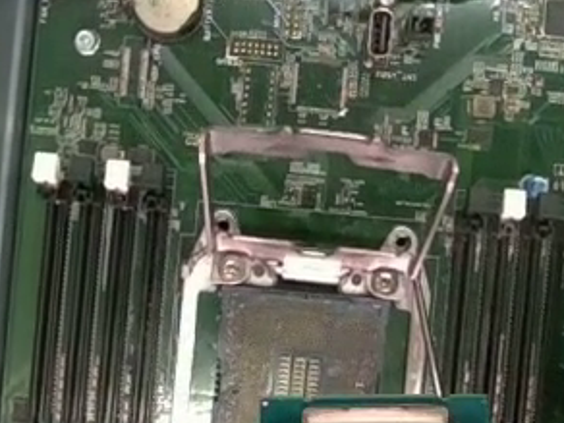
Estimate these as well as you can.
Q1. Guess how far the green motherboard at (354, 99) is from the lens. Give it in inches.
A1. 9.4 in.

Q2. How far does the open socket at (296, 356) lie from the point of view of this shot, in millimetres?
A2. 235 mm.

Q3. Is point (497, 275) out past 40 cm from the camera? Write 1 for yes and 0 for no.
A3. 0

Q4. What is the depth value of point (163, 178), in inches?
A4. 8.9 in.

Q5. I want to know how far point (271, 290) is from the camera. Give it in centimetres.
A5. 23.5 cm.

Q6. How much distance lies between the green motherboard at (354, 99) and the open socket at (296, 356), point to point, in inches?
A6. 3.2 in.

